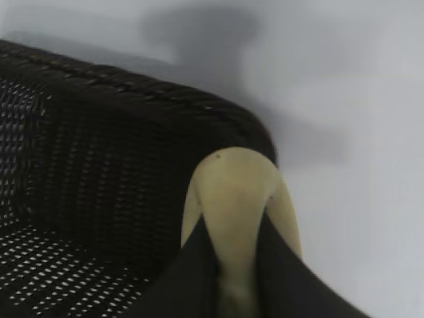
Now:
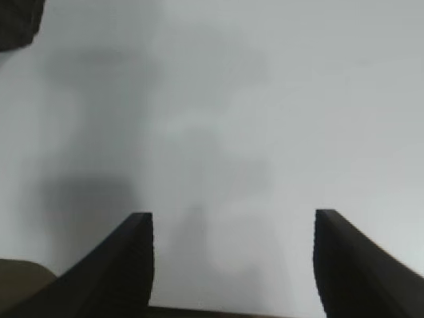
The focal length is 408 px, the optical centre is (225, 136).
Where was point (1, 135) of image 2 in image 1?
out of view
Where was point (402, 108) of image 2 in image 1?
out of view
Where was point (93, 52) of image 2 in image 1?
out of view
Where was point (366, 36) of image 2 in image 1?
out of view
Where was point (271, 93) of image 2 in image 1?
out of view
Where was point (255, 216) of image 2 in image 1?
out of view
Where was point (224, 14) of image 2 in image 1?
out of view
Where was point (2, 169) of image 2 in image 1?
out of view
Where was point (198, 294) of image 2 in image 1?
out of view
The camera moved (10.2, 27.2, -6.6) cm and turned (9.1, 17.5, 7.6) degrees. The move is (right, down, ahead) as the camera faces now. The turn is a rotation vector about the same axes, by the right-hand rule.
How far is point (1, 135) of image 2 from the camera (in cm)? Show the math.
Same point in image 1: out of view, so can't triangulate
Estimated depth ≈ 31.4 cm
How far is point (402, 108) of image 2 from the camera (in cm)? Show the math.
Same point in image 1: out of view, so can't triangulate
Estimated depth ≈ 29.4 cm
